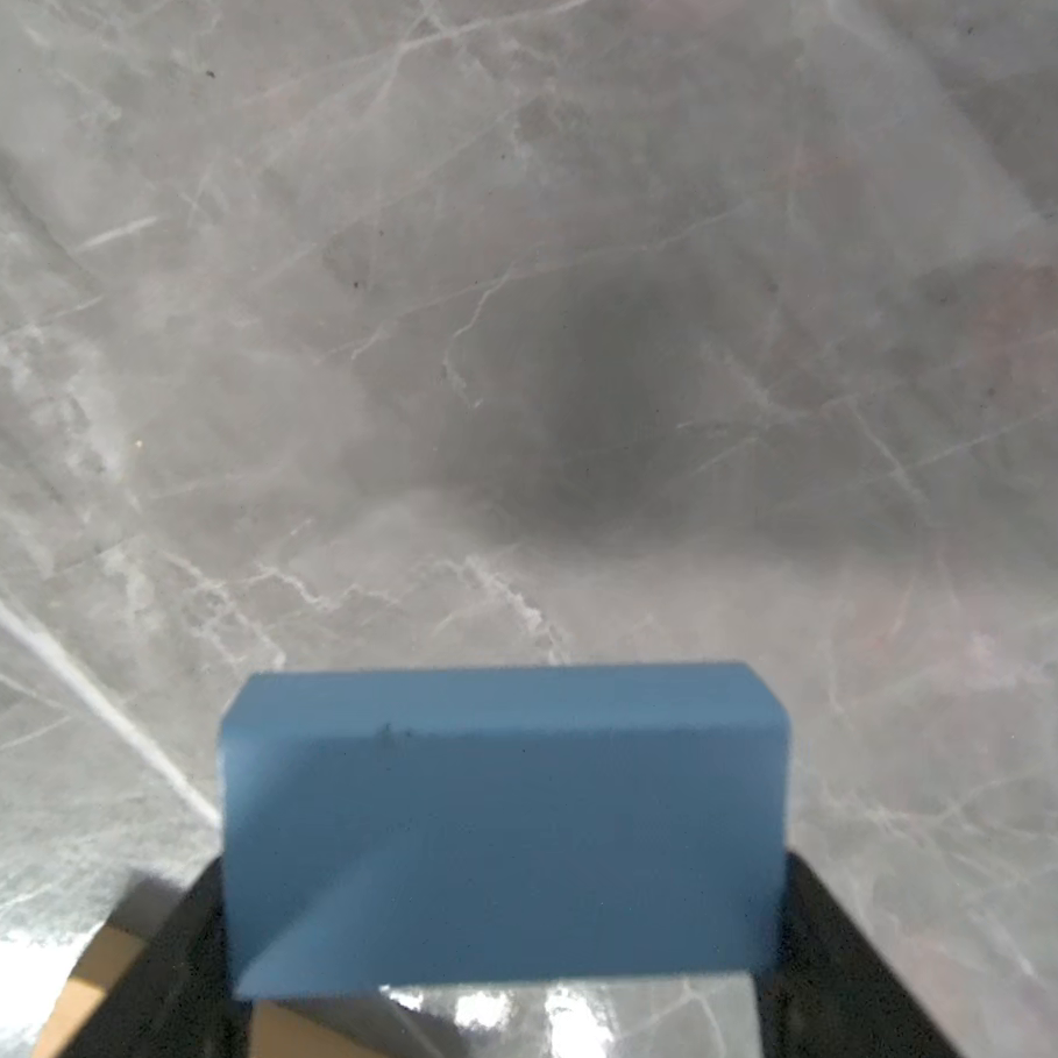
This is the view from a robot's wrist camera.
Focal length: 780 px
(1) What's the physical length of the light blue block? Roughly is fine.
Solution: 2 inches
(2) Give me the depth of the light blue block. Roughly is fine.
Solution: 3 inches
